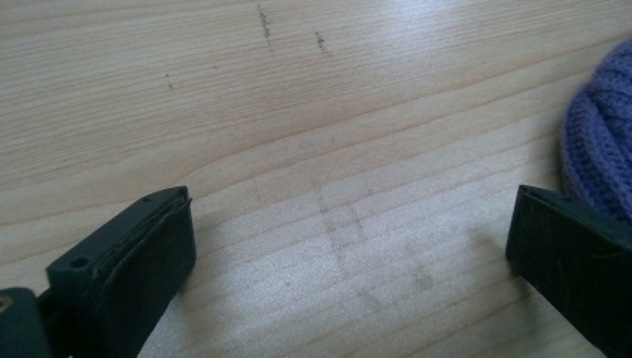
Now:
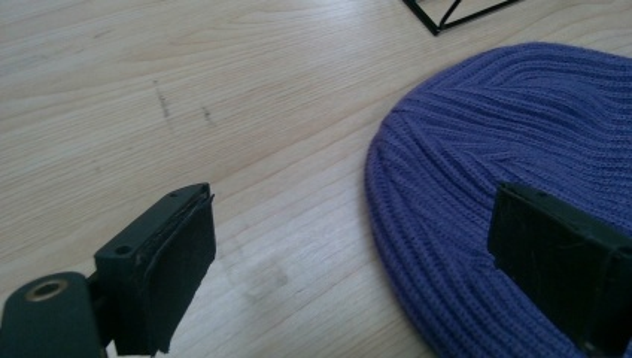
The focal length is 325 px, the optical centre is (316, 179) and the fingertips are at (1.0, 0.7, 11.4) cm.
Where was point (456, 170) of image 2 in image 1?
out of view
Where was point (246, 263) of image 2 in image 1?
[367, 245]
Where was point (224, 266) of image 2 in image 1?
[333, 244]
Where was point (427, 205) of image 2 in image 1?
out of view
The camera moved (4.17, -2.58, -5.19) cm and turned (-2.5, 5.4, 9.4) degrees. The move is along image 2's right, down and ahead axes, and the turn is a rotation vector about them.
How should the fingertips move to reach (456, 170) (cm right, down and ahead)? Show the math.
Match in image 1: out of view, so can't triangulate
Depth by eye ≈ 15.5 cm
Right of the camera = (x - centre x) × depth / focal length = (456 - 316) × 15.5 / 325 = 6.7 cm
Down from the camera = (y - centre y) × depth / focal length = (170 - 179) × 15.5 / 325 = -0.4 cm
From the fingertips = (right, down, depth) - fingertips = (6.7, -0.4, 15.5) - (1.0, 0.7, 11.4) = (5.7, -1.1, 4.1) cm
Between the fingers? no
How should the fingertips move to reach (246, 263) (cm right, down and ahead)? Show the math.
Match in image 1: (367, 245)
Lens distortion: small
With the camera's turn undone = (367, 245) rotated by (2.5, -5.4, -9.4) degrees = (345, 223)
Parallax in x = 345 - 246 = 99 px
Pixels from centre = 345 - 316 = 29 px
Depth = (focal length × move right - pixels from centre × move ahead) / parallax = (325 × 4.17 - 29 × (-5.19)) / 99 = (1355.25 - (-150.51)) / 99 = 1505.76 / 99 = 15.2 cm
Right of the camera = (x - centre x) × depth / focal length = (246 - 316) × 15.2 / 325 = -3.3 cm
Down from the camera = (y - centre y) × depth / focal length = (263 - 179) × 15.2 / 325 = 3.9 cm
From the fingertips = (right, down, depth) - fingertips = (-3.3, 3.9, 15.2) - (1.0, 0.7, 11.4) = (-4.3, 3.2, 3.8) cm
Between the fingers? no
